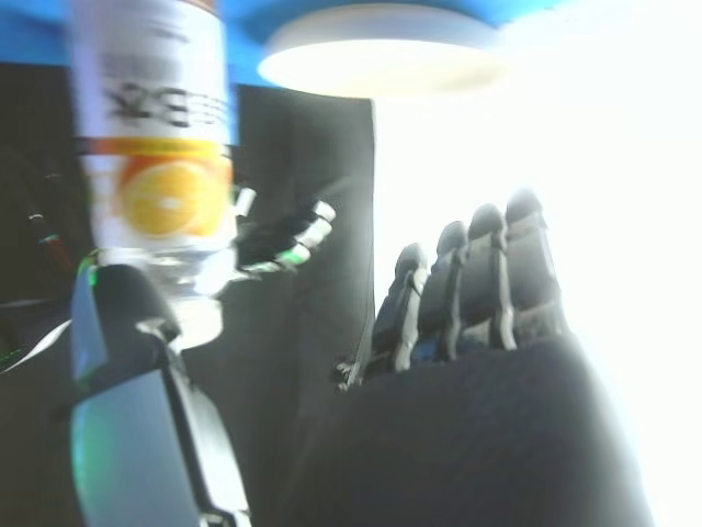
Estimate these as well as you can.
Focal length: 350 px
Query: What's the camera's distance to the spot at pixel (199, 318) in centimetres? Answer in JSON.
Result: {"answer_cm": 18.5}
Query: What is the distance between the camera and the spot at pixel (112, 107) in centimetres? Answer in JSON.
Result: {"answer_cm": 14.0}
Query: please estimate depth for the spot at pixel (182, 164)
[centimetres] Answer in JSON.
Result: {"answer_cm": 15.4}
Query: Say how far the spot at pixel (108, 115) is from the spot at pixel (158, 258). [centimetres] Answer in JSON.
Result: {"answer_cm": 6.4}
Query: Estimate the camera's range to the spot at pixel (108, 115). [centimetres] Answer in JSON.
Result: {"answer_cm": 14.1}
